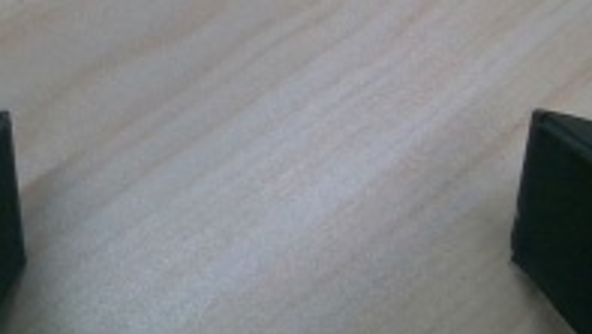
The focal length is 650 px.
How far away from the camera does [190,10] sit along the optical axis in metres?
0.123

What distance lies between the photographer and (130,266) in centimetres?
10.2

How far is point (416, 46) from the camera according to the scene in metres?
0.126

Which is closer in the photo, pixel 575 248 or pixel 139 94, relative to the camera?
pixel 575 248

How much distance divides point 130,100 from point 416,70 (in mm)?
53

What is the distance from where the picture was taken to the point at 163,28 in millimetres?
121

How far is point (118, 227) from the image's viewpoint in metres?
0.104

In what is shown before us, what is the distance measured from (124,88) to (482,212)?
6.5cm

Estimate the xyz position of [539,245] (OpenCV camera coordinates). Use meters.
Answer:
(0.032, 0.010, 0.093)

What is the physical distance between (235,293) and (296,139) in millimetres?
29

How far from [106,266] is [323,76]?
0.051m

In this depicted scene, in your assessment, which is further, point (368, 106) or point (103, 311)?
point (368, 106)

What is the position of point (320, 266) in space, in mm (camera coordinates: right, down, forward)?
(3, 15, 106)

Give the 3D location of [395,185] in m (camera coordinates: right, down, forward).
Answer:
(0.016, 0.003, 0.114)

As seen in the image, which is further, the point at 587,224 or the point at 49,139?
the point at 49,139

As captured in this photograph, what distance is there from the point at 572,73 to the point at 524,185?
4.4 cm

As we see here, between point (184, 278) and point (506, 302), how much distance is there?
0.164ft

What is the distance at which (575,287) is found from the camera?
86 millimetres

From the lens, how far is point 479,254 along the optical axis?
4.36 inches

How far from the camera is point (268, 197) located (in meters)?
0.110

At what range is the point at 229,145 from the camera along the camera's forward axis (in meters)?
0.112
